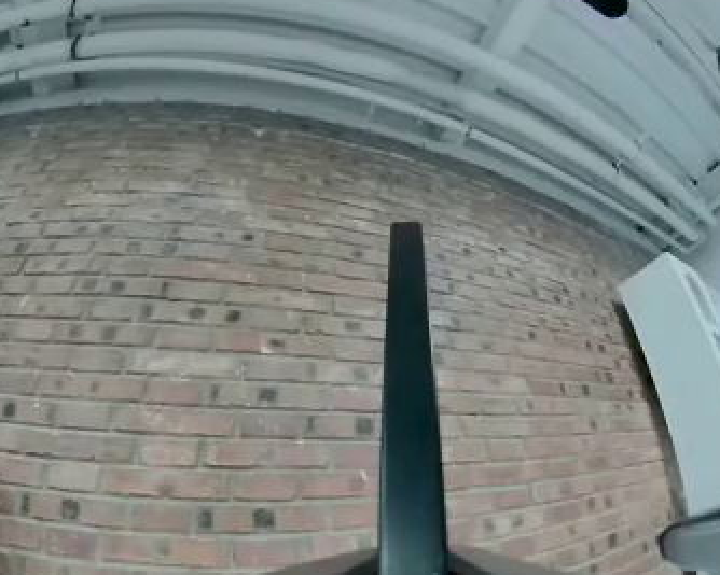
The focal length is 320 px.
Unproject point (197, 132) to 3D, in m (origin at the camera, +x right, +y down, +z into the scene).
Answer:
(-0.580, -0.576, 1.139)

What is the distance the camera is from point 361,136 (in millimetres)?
1366

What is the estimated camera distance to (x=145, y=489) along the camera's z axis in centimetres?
45.6

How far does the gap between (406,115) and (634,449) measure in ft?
5.14

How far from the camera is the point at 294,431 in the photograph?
58.5 centimetres

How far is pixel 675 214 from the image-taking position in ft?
4.89

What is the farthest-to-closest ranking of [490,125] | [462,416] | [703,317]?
1. [490,125]
2. [703,317]
3. [462,416]

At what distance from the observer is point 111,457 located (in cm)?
47.5

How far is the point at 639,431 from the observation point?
79.2 centimetres

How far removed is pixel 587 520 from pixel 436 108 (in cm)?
154.1

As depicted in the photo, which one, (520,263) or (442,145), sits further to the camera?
(442,145)

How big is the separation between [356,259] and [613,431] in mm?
958

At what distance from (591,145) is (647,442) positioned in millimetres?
1377

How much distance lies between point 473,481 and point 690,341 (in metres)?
0.96

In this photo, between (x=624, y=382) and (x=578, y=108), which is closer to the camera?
(x=624, y=382)

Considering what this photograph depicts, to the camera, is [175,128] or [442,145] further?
[442,145]

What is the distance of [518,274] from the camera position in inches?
42.36

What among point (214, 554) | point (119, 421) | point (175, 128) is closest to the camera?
point (214, 554)

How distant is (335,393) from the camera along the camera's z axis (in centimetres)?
65.5

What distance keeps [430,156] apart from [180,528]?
1.53m

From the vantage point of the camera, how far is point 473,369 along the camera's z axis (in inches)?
30.58

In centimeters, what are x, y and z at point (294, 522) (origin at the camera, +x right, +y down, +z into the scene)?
(-13.1, 40.7, 47.6)

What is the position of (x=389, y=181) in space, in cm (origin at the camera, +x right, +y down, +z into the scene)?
(9.9, -38.3, 119.4)
